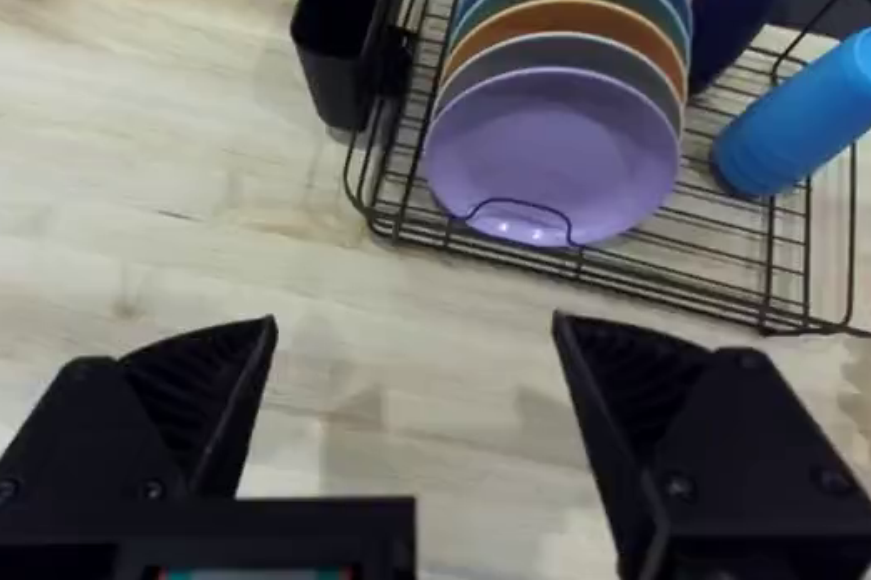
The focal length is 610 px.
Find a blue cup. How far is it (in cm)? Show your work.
Pixel: (816, 114)
Endpoints: (792, 76), (845, 146)
Size in pixels = √((845 - 792)² + (146 - 76)²) = 88 px
Actual size ≈ 6.4 cm
Depth = focal length · actual size / size in pixels = 610 · 6.4 / 88 = 44.4 cm
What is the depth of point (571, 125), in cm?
41.6
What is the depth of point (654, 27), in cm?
38.7
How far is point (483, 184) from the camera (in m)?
0.47
